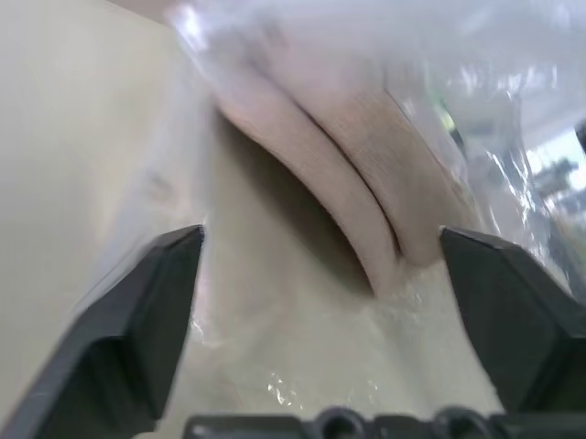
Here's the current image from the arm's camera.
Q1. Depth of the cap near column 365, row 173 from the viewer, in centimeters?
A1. 13.9 centimeters

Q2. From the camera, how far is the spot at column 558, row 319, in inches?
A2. 2.4 inches

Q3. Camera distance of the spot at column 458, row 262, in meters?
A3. 0.092 meters

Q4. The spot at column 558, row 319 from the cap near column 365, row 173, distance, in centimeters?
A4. 8.8 centimeters

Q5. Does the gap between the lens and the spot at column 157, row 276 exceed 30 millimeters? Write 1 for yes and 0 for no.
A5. 1

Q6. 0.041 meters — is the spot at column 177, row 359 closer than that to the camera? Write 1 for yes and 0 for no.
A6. 0

